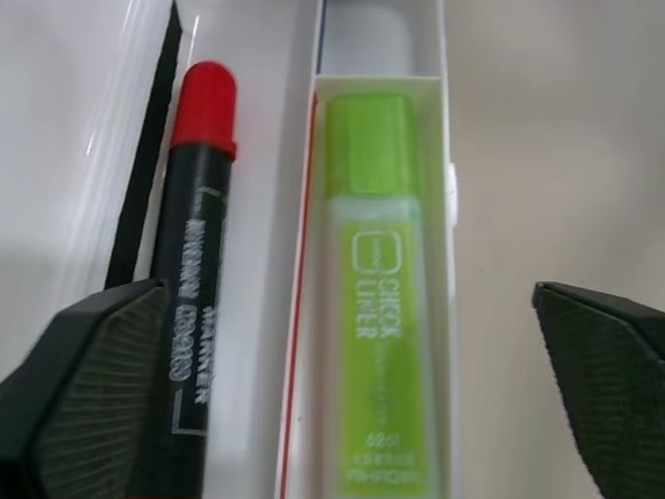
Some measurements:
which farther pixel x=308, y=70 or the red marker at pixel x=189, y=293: pixel x=308, y=70
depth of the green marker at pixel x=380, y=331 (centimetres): 12.4
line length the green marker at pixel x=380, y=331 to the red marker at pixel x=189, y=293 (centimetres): 4.6
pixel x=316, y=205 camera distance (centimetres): 14.8
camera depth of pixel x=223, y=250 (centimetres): 13.9
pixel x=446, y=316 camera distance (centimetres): 13.1
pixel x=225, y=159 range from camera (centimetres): 14.5
